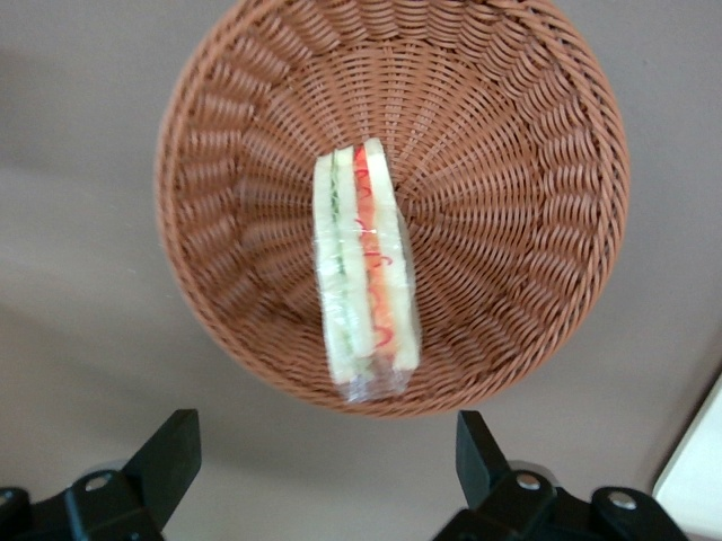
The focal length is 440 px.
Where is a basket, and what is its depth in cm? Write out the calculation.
Pixel: (508, 169)
Edges: (158, 208), (626, 208)
Apparent span = 626 - 158 = 468 px
Actual span ≈ 28.9 cm
Distance = focal length · actual span / apparent span = 440 · 28.9 / 468 = 27.2 cm
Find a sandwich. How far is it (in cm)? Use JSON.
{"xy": [363, 271], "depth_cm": 24.5}
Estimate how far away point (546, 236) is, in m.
0.303
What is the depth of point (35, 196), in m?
0.339
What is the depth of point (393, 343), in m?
0.233
